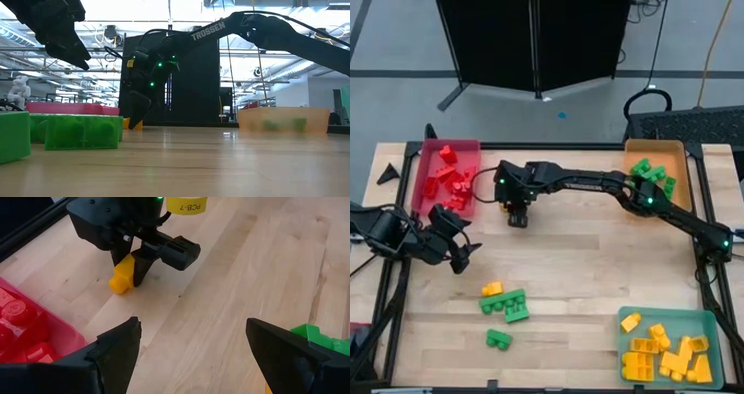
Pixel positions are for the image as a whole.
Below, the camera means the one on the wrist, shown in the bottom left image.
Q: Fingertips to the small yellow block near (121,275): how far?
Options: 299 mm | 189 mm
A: 189 mm
